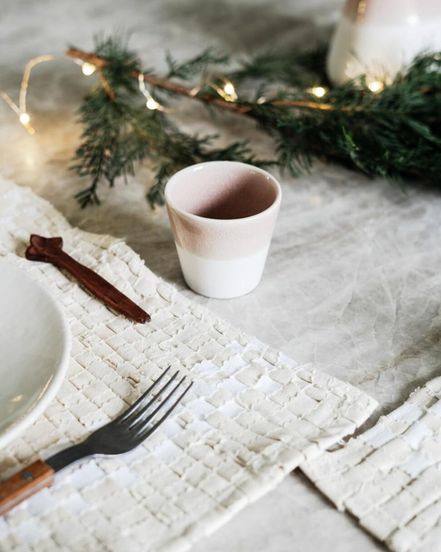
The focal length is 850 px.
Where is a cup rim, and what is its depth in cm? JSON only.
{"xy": [224, 221], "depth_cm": 54.0}
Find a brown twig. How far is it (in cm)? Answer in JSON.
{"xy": [205, 97], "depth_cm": 77.2}
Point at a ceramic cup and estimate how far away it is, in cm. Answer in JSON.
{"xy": [222, 225], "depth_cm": 53.9}
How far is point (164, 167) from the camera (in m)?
0.694
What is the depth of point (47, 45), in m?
0.974
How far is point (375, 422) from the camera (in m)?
0.510
